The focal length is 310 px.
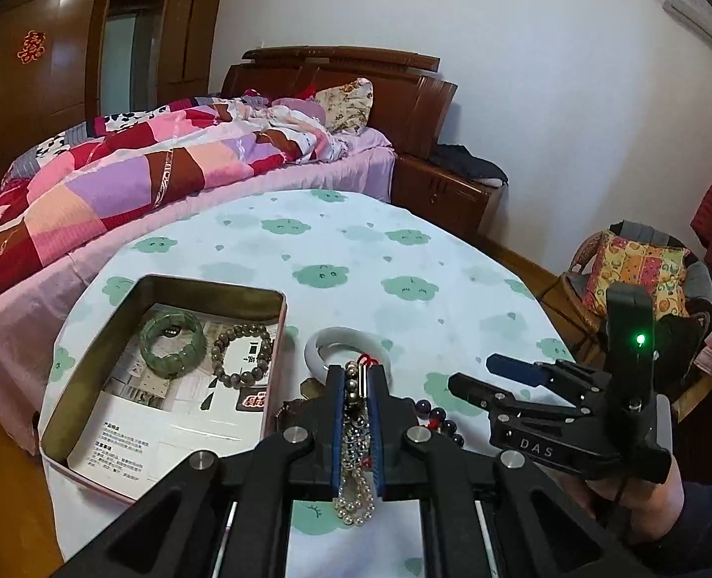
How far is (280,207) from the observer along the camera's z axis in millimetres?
471

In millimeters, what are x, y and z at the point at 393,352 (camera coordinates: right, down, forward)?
(36, 61, 288)

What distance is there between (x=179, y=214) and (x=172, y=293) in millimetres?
620

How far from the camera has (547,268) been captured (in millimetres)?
1628

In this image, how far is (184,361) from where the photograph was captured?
0.22 meters

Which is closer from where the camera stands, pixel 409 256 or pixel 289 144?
pixel 409 256

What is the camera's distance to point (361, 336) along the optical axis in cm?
27.6

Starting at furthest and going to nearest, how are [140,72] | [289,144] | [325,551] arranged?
[140,72] > [289,144] > [325,551]

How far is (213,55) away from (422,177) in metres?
2.89

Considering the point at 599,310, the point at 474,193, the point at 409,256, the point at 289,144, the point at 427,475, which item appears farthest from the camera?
the point at 474,193

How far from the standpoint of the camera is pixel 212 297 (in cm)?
26.4

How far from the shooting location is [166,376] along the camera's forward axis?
213mm

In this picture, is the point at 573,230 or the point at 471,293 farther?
the point at 573,230

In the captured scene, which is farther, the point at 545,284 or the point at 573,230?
the point at 545,284

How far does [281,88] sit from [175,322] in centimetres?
221.7

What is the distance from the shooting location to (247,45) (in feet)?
6.87

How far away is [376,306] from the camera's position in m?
0.33

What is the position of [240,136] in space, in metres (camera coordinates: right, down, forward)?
(-0.443, -0.590, 1.024)

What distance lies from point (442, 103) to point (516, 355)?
5.077 feet

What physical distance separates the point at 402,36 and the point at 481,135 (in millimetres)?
825

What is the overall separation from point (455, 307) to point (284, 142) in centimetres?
106.3

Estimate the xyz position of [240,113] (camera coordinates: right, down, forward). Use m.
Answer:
(-0.589, -0.901, 1.310)

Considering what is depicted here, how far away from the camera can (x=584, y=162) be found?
122.4cm
